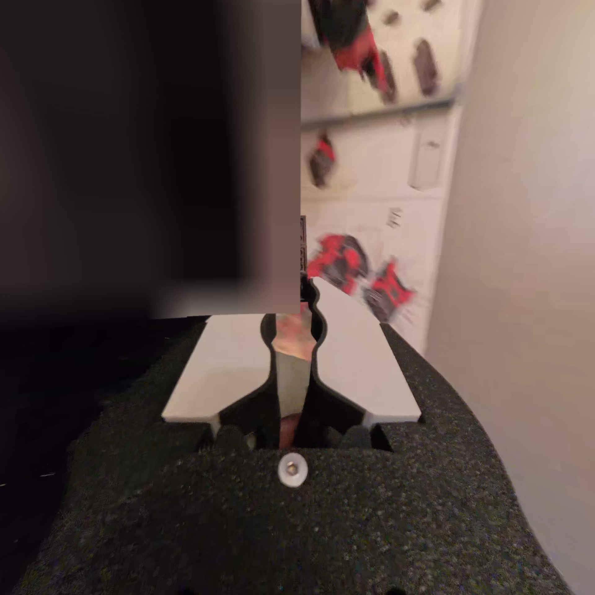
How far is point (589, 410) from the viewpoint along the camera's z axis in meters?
0.125

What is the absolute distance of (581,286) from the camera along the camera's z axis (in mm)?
128

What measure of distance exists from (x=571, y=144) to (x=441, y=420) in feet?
0.560

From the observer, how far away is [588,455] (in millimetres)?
124

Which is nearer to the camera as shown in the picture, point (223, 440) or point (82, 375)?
point (223, 440)

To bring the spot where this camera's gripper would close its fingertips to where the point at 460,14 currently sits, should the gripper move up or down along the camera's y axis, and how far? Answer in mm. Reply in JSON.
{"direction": "up", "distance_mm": 148}

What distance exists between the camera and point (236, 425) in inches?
2.63

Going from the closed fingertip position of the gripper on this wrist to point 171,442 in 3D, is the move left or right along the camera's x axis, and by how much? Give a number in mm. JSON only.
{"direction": "left", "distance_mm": 28}

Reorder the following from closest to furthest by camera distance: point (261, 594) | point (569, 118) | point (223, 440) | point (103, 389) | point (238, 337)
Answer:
point (261, 594)
point (223, 440)
point (238, 337)
point (569, 118)
point (103, 389)

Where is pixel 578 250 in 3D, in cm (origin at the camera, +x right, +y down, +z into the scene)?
(14.6, -2.4, 12.9)

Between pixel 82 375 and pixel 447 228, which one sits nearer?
pixel 447 228

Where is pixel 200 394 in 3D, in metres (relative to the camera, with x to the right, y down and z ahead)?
(-0.027, 0.026, 0.068)

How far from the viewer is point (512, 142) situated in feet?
0.469

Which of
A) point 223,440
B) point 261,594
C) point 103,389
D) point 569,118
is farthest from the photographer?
point 103,389

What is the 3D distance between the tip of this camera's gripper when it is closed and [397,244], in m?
0.077

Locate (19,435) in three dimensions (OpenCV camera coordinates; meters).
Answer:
(-0.201, 0.100, 0.181)

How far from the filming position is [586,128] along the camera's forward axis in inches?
5.11

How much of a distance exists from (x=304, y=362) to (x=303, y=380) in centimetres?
1.4

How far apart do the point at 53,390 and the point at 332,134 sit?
30.2cm

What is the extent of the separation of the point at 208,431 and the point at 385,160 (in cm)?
18.8

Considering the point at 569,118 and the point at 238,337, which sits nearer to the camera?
the point at 238,337

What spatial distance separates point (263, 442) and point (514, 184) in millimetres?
244

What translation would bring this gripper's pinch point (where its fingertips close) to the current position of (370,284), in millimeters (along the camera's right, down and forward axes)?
(53, -1, 31)

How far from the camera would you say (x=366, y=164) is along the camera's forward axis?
178 mm

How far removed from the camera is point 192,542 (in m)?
0.041

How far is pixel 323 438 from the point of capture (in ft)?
0.604

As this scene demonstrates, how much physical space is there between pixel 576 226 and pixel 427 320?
8.6 centimetres
